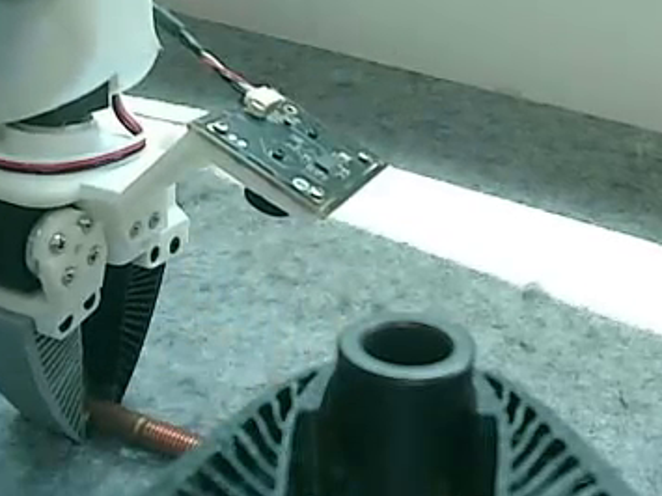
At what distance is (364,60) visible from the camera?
539mm

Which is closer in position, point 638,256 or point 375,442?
point 375,442

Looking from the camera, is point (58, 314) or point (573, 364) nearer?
point (58, 314)

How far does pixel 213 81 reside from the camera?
51.4cm

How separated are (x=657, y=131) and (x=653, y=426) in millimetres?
230

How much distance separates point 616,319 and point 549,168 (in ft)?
0.397

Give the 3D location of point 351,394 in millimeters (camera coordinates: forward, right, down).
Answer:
(119, 3, 20)

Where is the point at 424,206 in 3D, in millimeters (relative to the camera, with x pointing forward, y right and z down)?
(398, 44, -20)

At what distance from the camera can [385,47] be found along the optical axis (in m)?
0.532

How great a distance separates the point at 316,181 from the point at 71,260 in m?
0.068

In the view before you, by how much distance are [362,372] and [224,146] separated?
0.305ft

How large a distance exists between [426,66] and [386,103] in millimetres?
51

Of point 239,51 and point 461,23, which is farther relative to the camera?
point 239,51

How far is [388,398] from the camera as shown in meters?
0.115

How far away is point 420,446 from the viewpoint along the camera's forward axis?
118 millimetres

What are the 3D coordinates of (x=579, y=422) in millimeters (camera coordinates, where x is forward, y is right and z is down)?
(284, 85, 61)

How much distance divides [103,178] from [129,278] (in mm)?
61

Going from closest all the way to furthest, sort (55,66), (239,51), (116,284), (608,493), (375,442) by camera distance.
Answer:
(608,493)
(375,442)
(55,66)
(116,284)
(239,51)

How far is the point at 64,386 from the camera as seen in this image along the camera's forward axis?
0.851 feet

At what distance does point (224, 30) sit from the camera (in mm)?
583

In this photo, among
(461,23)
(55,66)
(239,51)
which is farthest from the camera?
(239,51)

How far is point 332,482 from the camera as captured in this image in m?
0.122

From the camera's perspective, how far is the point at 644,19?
432 millimetres
